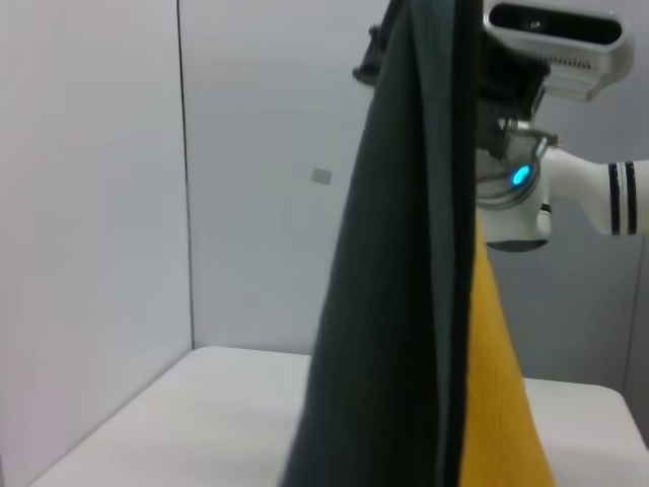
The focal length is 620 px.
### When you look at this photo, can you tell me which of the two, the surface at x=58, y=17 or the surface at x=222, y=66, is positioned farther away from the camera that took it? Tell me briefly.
Farther: the surface at x=222, y=66

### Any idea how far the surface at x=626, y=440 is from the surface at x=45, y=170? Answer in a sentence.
It comes to 663mm.

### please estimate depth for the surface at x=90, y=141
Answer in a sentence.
It's roughly 656mm from the lens.

